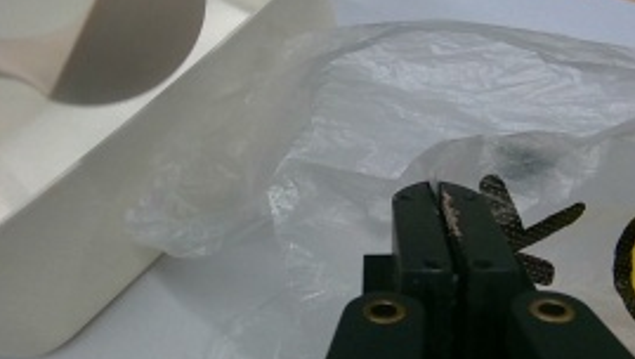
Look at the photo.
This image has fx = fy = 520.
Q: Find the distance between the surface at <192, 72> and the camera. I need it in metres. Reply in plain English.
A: From the look of it, the surface at <192, 72> is 0.241 metres from the camera.
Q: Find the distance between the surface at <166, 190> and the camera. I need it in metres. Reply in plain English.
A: From the look of it, the surface at <166, 190> is 0.265 metres from the camera.
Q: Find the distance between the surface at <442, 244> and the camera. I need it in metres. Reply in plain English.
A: From the look of it, the surface at <442, 244> is 0.081 metres from the camera.
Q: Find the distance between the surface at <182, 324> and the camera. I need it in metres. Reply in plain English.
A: From the look of it, the surface at <182, 324> is 0.276 metres from the camera.
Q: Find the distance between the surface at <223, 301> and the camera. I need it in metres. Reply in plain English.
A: From the look of it, the surface at <223, 301> is 0.276 metres from the camera.
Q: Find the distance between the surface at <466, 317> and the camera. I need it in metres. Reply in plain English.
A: From the look of it, the surface at <466, 317> is 0.073 metres from the camera.
